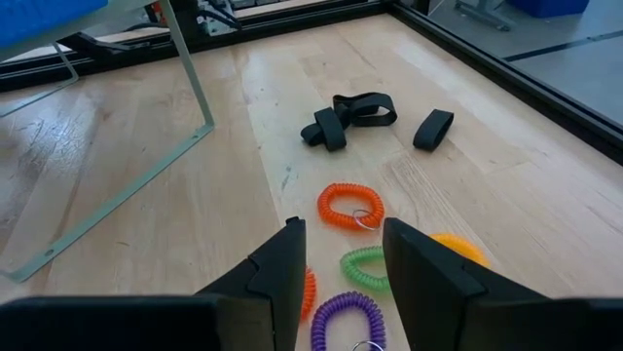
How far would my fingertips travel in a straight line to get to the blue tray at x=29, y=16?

228 mm

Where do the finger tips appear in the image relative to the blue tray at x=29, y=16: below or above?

below

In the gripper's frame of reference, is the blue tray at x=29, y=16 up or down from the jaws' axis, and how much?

up: 81 mm

